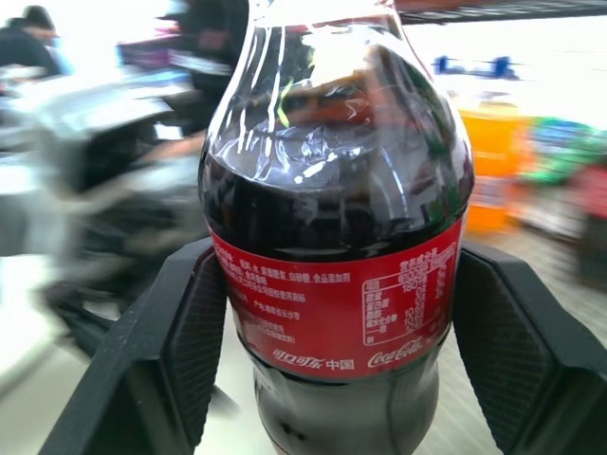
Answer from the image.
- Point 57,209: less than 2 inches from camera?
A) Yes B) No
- B
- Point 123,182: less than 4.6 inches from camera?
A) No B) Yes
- A
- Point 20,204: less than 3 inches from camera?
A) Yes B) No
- B
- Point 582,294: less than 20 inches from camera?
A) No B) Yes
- B
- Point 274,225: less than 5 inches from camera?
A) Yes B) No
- A
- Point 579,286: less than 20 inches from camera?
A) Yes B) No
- A
